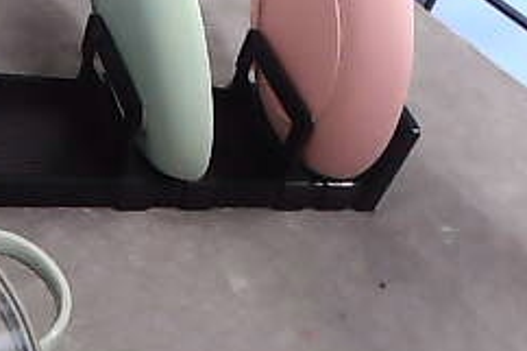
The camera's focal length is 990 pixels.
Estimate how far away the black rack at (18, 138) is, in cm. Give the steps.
Actual size: about 11.7 cm
Opposite edges: (87, 205), (108, 30)
Size in pixels = sqrt((108 - 87)^2 + (205 - 30)^2) = 176 px
Depth = focal length * actual size / size in pixels = 990 * 11.7 / 176 = 65.8 cm
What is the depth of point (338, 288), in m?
0.688
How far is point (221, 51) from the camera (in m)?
0.851
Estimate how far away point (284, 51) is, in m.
0.707
